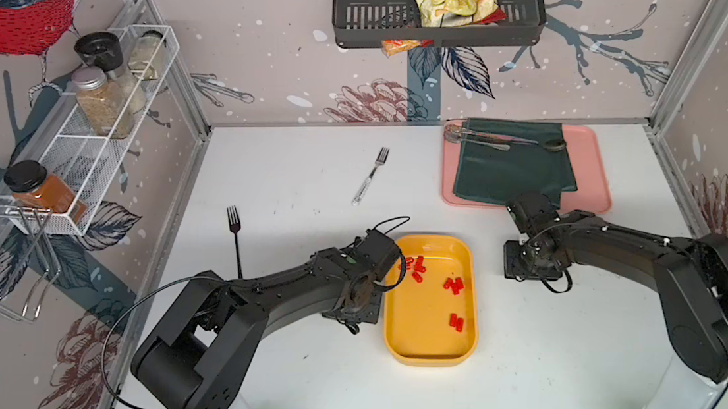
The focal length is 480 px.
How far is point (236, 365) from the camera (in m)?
0.456
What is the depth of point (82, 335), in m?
0.830
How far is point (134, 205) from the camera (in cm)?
99.3
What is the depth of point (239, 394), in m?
0.487
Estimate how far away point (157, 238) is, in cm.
108.5
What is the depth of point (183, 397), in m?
0.443
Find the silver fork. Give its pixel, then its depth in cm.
(385, 153), 116.2 cm
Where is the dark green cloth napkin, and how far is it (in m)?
(485, 172), 1.128 m
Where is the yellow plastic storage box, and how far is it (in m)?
(432, 317), 0.897 m
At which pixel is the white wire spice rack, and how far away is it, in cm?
(99, 124), 75.0 cm
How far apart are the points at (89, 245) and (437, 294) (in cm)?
64.3
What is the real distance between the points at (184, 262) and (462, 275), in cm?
56.9
